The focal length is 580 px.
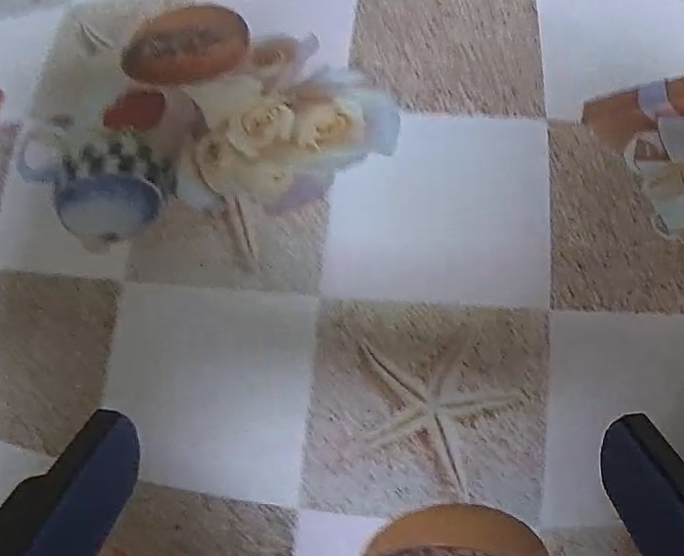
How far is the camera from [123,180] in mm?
191

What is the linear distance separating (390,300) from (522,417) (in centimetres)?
5.0

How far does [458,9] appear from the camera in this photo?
0.190m

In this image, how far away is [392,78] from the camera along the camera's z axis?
18.6 cm

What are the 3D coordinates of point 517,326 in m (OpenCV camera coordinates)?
(0.049, 0.014, 0.158)

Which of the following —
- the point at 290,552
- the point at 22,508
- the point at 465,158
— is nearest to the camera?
the point at 22,508

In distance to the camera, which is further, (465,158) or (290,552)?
(465,158)

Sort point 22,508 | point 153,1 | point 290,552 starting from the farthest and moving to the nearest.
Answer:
1. point 153,1
2. point 290,552
3. point 22,508

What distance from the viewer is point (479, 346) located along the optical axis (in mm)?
159

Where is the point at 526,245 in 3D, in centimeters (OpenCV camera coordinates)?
(5.4, -0.9, 16.4)

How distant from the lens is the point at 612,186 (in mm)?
164

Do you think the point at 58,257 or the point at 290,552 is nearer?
the point at 290,552

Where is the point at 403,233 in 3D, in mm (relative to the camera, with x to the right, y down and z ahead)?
(18, -13, 171)

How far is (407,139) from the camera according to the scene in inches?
7.03

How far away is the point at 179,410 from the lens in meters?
0.167

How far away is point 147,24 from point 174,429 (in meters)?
0.158

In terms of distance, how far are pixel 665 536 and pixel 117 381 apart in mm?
156

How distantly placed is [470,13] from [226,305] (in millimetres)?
131

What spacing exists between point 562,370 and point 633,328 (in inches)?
0.98

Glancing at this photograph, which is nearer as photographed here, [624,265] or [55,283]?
[624,265]

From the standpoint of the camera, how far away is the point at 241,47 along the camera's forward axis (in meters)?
0.200

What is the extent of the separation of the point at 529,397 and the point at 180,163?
0.437 ft

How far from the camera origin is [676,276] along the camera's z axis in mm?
154
